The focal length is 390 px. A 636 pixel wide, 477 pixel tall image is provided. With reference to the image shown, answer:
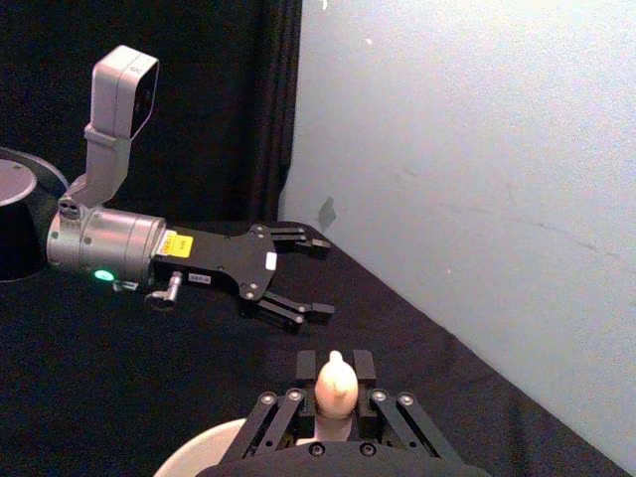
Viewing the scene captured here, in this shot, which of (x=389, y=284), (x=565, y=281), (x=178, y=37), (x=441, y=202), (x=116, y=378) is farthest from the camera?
(x=178, y=37)

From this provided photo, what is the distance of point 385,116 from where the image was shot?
63.0cm

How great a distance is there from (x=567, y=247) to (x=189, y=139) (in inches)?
30.39

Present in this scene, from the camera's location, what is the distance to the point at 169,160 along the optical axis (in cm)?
88.5

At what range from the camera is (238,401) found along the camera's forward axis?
0.355 m

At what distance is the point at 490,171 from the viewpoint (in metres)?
0.463

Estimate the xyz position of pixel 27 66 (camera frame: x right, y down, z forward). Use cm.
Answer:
(-53.5, -32.0, 71.9)

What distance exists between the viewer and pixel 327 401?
0.139 m

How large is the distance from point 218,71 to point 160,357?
682 mm

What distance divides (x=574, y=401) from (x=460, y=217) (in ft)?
0.777

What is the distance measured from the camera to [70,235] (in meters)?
0.288

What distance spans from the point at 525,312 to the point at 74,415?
44.8 cm

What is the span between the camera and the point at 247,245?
339 mm

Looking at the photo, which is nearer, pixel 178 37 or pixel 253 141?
pixel 178 37

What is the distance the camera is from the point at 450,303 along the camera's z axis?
526 millimetres

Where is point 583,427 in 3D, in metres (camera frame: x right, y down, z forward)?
(0.264, 0.186, 0.382)

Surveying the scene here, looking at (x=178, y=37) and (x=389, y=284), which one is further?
(x=178, y=37)

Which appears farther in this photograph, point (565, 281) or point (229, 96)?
point (229, 96)

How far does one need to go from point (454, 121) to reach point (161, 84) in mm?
622

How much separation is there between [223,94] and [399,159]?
486mm

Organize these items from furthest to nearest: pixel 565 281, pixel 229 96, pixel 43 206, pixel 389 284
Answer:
pixel 229 96 > pixel 389 284 > pixel 565 281 > pixel 43 206

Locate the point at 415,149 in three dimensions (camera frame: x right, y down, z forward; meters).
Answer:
(0.147, -0.131, 0.574)

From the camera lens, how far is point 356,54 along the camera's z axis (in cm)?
69.2
